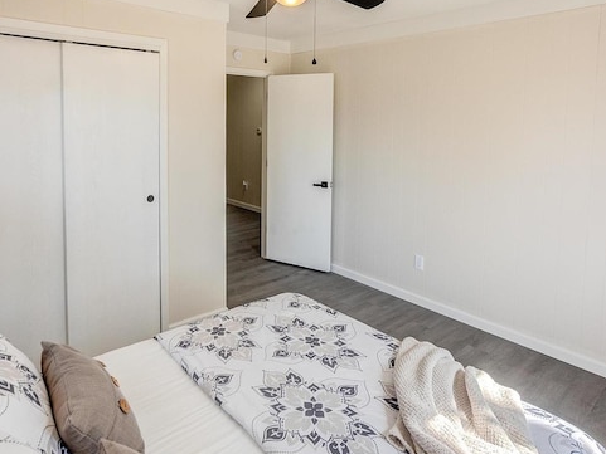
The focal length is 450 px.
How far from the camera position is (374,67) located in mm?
4052

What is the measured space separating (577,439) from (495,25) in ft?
9.10

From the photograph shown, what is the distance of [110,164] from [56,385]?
181cm

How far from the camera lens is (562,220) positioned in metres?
3.05

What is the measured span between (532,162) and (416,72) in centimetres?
121

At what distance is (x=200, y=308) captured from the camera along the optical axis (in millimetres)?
3464

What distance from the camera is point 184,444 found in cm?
141

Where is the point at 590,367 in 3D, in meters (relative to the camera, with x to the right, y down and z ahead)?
(1.84, 0.90, 3.01)

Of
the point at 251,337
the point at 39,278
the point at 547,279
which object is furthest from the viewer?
the point at 547,279

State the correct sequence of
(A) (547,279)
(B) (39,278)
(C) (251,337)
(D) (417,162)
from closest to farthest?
(C) (251,337), (B) (39,278), (A) (547,279), (D) (417,162)

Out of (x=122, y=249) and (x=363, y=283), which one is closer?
(x=122, y=249)

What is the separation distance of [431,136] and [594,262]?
147 cm

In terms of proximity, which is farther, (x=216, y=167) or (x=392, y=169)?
(x=392, y=169)

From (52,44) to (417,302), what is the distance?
334 cm

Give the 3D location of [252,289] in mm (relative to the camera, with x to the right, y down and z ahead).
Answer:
(-477, 590, 4221)

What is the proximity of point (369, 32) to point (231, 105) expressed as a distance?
4287 millimetres

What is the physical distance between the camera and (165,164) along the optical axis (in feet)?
10.1

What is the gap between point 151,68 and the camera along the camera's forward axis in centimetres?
291

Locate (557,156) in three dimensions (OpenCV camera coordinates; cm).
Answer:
(167, -47, 302)

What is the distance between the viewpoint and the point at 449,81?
3.53m

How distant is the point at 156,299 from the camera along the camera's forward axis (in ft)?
10.4

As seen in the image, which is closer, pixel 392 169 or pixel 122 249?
pixel 122 249

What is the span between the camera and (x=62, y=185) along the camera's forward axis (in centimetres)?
267
